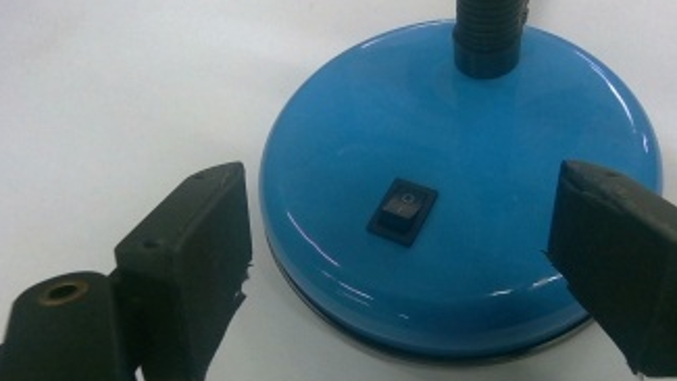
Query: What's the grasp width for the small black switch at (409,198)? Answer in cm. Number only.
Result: 1.4
